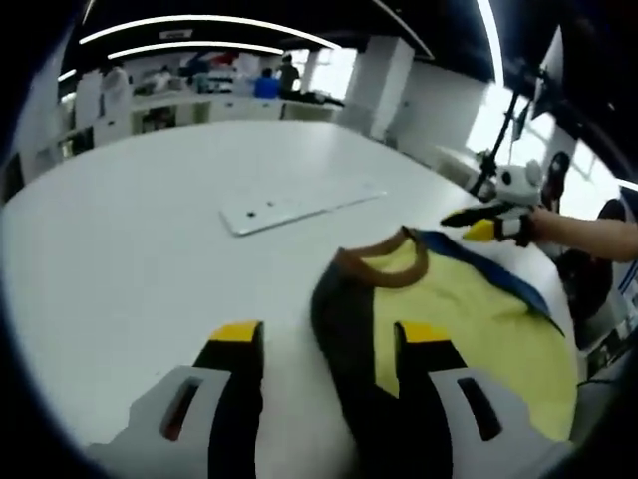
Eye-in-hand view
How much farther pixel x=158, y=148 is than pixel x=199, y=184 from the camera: 8.2 centimeters.
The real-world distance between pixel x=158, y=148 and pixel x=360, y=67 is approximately 452.0 centimeters.
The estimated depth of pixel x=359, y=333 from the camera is 14.4 centimeters.
